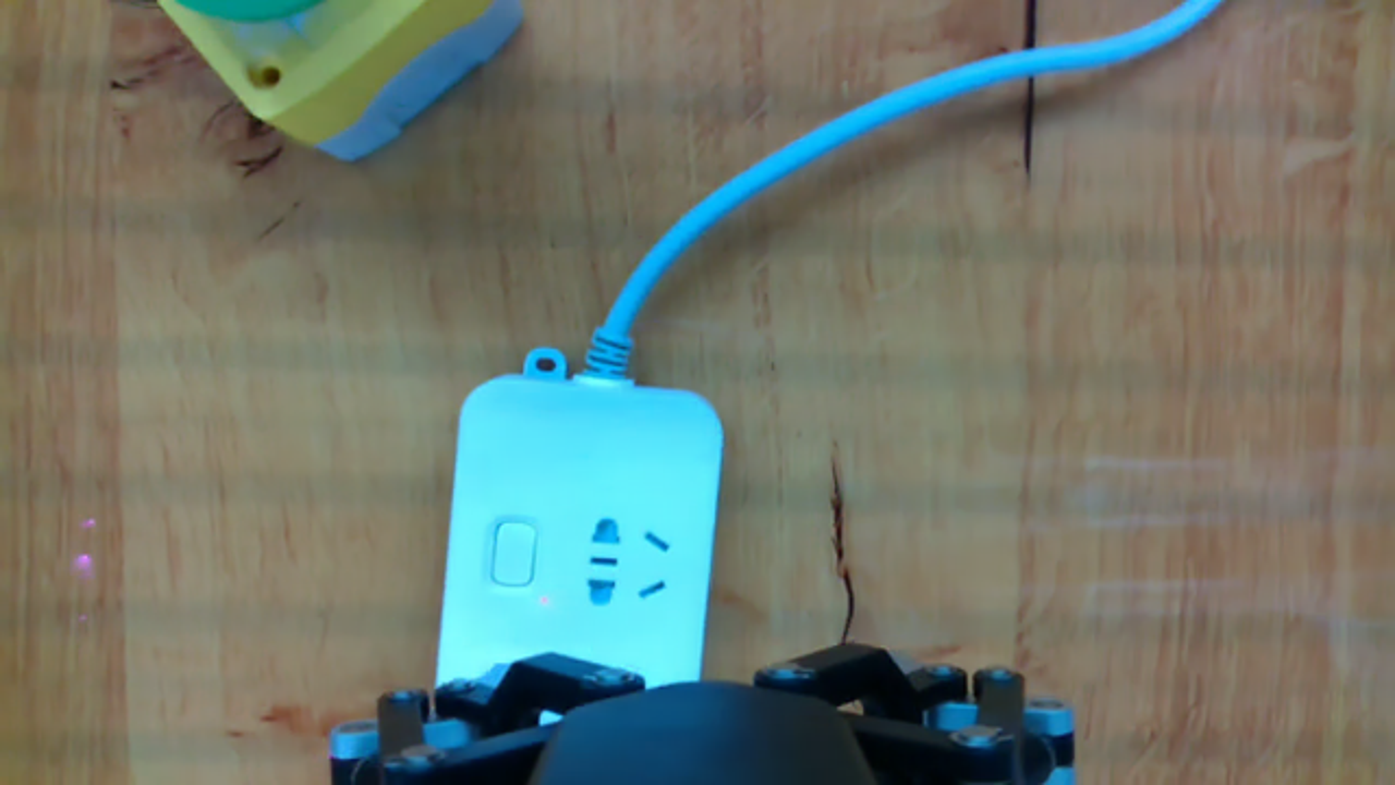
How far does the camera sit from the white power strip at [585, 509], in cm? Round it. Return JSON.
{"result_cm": 28}
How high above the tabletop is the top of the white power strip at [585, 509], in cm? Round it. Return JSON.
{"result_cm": 3}
